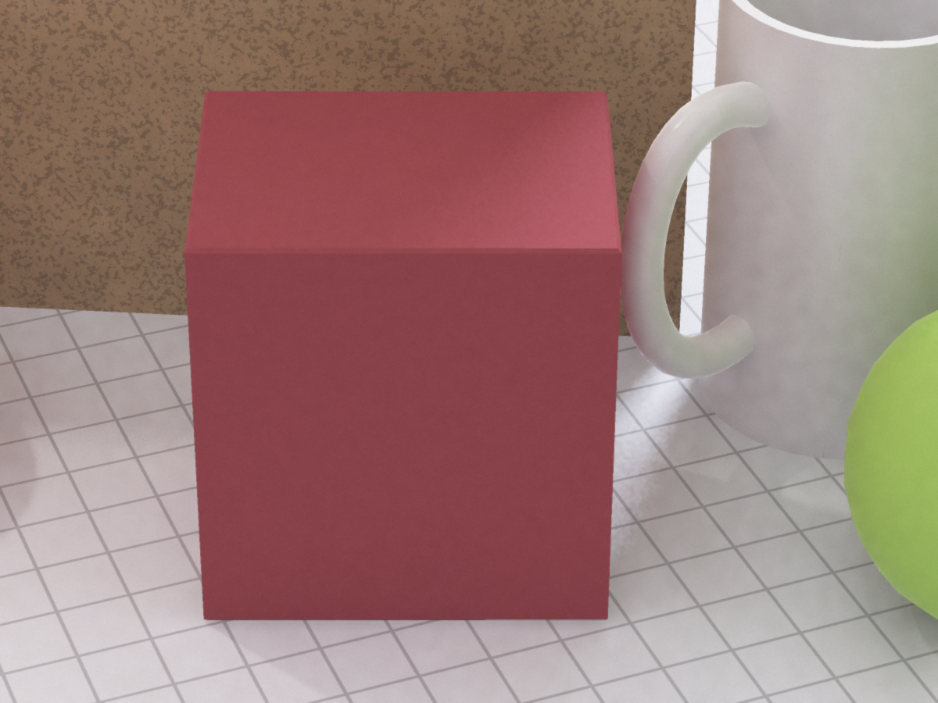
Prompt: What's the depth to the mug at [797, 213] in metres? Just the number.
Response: 0.71

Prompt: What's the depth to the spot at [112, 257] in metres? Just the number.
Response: 0.79

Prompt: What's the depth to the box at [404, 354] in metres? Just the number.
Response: 0.66

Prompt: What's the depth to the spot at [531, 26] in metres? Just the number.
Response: 0.74

